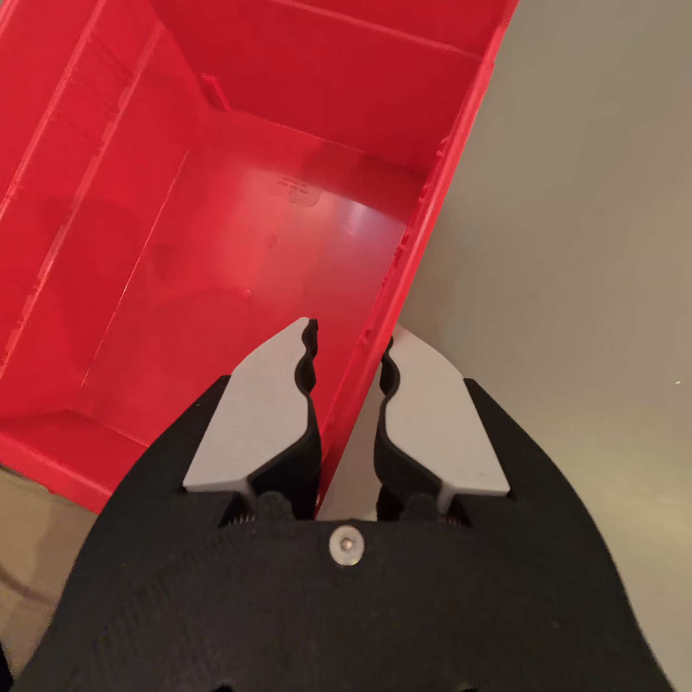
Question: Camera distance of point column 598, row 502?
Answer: 185 mm

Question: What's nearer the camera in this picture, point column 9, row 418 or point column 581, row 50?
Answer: point column 9, row 418

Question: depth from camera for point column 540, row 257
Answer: 200 mm

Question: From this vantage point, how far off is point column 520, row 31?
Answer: 213 mm

